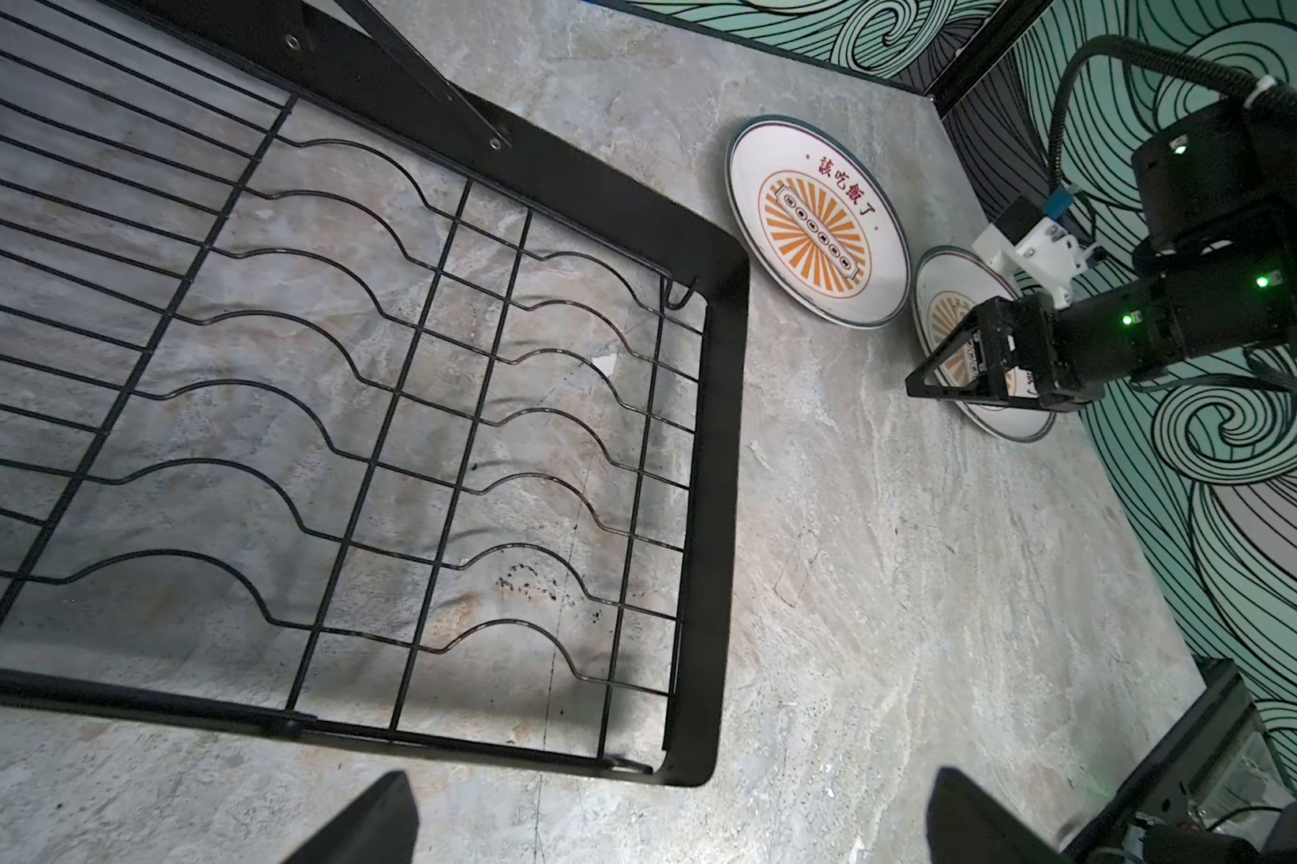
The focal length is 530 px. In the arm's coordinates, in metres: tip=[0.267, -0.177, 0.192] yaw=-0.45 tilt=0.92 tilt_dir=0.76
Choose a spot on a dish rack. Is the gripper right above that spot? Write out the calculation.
Dish rack: at (337, 353)
Going straight down, the gripper lands at: (516, 750)
Offset right in the picture ≈ -0.097 m
Offset up in the picture ≈ 0.165 m
Picture right, in the arm's axes = (cos(yaw), sin(yaw)) = (cos(-0.45), sin(-0.45)) = (0.900, -0.435)
Picture up, in the arm's axes = (-sin(yaw), cos(yaw)) = (0.435, 0.900)
Move = offset right × picture right + offset up × picture up = -0.097 × (0.900, -0.435) + 0.165 × (0.435, 0.900) = (-0.016, 0.191) m
Goal = tip + move = (0.267, -0.177) + (-0.016, 0.191) = (0.251, 0.014) m
Distance to move = √((-0.016)² + 0.191²) = 0.192 m
Lined up (within 0.02 m)? 0.192 ≥ 0.02, so no
